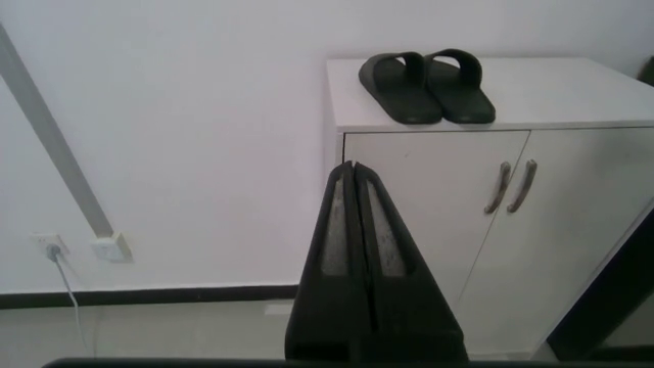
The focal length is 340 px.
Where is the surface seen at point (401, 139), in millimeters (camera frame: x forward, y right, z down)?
(388, 89, -56)

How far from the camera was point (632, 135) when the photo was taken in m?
0.418

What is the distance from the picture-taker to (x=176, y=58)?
1.886 feet

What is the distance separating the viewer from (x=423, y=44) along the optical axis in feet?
1.948

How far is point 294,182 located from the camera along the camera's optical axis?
0.739 meters

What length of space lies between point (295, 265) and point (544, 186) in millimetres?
626

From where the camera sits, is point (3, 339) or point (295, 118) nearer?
point (295, 118)

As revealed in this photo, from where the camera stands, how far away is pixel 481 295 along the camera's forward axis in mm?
609

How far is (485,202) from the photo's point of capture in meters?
0.464

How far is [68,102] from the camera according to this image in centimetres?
60.5

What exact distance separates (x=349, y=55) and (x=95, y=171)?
0.572 meters

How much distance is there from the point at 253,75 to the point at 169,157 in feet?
0.834

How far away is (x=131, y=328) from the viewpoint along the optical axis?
90.0 centimetres

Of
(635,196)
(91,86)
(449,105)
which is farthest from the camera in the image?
(91,86)

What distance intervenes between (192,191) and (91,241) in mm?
289

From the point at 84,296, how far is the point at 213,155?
620 mm

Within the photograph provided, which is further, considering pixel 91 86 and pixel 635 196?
pixel 91 86

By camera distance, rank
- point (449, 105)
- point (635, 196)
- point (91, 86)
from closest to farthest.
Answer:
point (449, 105) → point (635, 196) → point (91, 86)

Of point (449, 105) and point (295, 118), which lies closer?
point (449, 105)

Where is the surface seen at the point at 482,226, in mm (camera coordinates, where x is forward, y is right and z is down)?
(494, 236, 59)

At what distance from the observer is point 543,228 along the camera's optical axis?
1.660ft

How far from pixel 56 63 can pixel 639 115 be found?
0.891m

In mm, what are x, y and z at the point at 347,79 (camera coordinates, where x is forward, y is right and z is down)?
(492, 34, -160)
